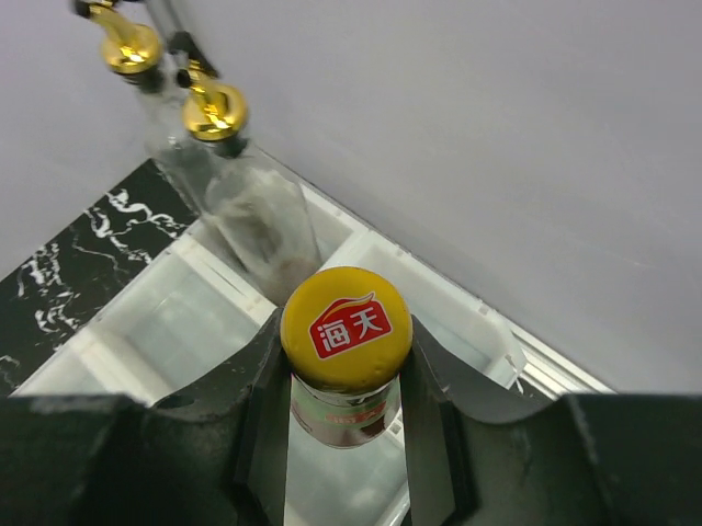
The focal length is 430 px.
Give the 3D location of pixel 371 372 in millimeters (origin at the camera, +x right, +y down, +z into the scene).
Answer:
(4, 24, 100)

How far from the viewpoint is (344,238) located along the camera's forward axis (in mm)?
422

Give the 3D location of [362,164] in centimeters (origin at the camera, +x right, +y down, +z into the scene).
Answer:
(0.7, -10.7, 44.9)

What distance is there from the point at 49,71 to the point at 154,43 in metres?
0.250

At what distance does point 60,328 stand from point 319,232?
12.05 inches

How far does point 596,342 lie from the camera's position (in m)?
0.401

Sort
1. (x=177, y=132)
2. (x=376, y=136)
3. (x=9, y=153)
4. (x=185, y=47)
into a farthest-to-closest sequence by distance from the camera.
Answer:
(x=9, y=153) > (x=376, y=136) > (x=177, y=132) > (x=185, y=47)

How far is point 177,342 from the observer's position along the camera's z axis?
449mm

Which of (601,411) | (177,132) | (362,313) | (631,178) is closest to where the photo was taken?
(601,411)

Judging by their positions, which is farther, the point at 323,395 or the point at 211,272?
the point at 211,272

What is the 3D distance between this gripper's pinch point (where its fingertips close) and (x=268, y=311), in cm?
23.7

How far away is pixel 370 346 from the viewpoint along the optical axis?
102 millimetres

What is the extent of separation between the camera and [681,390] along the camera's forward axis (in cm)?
36.9

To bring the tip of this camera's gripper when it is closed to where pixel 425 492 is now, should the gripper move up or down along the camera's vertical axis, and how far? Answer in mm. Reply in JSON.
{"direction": "down", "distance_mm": 27}

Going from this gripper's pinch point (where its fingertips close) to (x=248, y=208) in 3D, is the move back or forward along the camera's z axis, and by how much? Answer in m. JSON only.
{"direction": "forward", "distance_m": 0.133}

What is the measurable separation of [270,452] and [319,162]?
45.9 centimetres

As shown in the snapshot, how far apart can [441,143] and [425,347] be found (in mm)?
267

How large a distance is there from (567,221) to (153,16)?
0.464 metres

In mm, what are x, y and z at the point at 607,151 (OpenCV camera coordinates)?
(147, -68, 248)

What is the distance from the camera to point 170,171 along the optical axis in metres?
0.326

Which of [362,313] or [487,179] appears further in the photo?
[487,179]

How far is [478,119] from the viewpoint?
297 millimetres

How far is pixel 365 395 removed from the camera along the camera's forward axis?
10.7 centimetres

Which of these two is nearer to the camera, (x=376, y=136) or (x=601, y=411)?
(x=601, y=411)

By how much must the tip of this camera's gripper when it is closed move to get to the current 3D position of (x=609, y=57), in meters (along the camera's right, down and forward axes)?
(0.127, -0.123, 0.061)

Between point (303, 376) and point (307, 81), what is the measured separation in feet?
1.190

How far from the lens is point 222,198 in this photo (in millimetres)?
277
